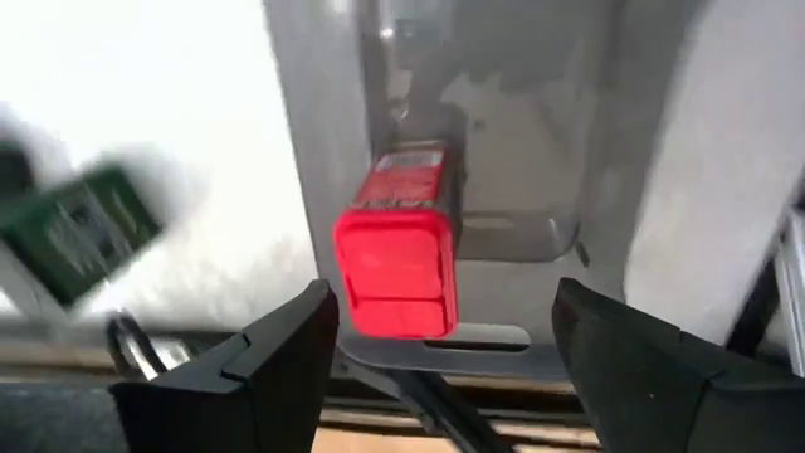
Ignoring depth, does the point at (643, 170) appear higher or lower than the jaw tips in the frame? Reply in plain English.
In the frame, the point at (643, 170) appears higher than the jaw tips.

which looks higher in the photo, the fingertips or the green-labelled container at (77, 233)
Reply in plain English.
In the photo, the green-labelled container at (77, 233) appears higher than the fingertips.

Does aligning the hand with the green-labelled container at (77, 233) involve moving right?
nope

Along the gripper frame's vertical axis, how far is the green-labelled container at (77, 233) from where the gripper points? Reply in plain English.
The TCP, moving up or down in the gripper's frame to center on the green-labelled container at (77, 233), needs to go 1.0 inches down.

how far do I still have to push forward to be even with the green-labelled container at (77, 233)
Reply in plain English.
Ignoring sideways offset, the green-labelled container at (77, 233) is ahead of the fingertips along the approach axis by 4.9 inches.

